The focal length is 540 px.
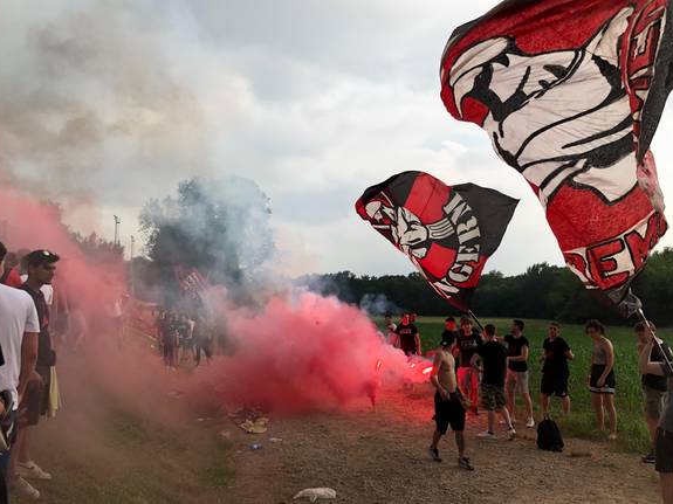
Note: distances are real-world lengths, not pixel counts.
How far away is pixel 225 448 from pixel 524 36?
7.64 metres

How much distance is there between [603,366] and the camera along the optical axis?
9.76 metres

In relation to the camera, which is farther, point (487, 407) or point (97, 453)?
point (487, 407)

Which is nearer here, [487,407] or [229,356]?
[487,407]

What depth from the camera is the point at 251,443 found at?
940cm

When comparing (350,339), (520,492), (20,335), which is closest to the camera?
(20,335)

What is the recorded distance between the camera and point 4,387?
3.52m

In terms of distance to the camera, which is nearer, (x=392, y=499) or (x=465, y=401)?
(x=392, y=499)

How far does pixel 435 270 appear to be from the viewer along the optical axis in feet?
35.0

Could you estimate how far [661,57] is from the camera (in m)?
4.27

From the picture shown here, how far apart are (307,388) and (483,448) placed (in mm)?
4591

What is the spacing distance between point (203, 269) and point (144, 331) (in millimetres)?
3901

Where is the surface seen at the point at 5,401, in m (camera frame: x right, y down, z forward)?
(-1.84, 0.83, 2.98)

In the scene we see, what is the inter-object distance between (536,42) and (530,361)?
19352 mm

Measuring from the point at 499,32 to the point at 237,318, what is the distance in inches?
463

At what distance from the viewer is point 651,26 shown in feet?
14.6

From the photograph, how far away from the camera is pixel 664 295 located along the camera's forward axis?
203ft

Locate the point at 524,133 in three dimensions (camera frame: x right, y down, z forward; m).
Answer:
(1.93, -1.21, 5.57)

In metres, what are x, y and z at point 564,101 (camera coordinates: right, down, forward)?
(2.24, -1.48, 5.33)

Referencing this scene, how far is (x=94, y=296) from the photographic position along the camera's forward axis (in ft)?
48.9

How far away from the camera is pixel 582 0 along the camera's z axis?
16.4 ft

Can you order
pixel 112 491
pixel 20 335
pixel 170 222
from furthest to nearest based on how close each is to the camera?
pixel 170 222 → pixel 112 491 → pixel 20 335

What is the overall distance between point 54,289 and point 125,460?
4385mm
